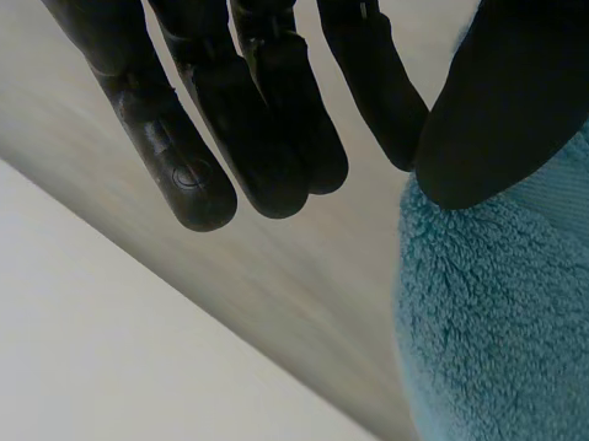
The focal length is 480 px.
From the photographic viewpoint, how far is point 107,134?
61.3cm

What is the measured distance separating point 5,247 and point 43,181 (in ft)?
0.31

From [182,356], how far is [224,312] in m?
0.07

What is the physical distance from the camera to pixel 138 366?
56.5 centimetres

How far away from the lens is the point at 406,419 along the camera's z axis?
552 mm

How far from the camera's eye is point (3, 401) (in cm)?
54.9

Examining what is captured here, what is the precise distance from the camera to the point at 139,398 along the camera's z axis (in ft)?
1.82

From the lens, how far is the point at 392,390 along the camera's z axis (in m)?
0.55

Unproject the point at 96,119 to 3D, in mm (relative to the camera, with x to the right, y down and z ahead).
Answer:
(-243, -125, 614)

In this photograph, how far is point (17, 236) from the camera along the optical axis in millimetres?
608

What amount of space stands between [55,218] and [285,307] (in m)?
0.31

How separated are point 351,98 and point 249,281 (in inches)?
9.72

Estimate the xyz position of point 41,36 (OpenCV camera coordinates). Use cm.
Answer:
(-31.4, -23.0, 62.3)

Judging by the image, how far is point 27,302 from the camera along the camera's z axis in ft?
1.91

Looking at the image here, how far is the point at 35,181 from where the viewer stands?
25.14 inches

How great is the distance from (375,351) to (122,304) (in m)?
0.30

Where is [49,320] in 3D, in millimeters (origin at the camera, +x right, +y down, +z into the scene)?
(-282, 116, 579)

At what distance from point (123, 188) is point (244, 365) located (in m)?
0.26
